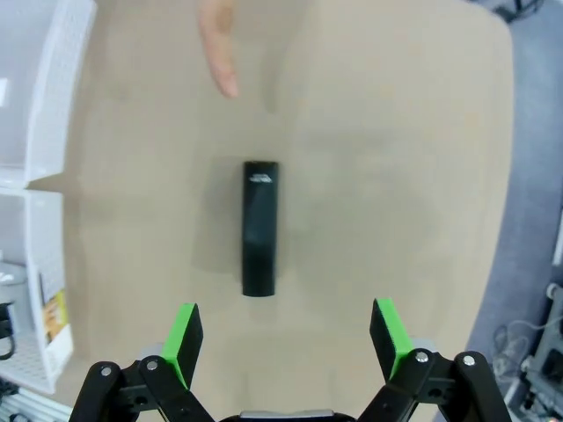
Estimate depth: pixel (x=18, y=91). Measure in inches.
10 inches.

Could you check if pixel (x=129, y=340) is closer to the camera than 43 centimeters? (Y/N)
Y.

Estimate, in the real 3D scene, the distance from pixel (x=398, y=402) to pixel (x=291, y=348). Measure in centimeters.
26 centimeters.

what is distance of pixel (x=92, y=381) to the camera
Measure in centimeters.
8 centimeters.

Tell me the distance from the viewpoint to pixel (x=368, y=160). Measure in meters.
0.30 meters.

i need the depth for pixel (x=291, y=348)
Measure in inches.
13 inches.

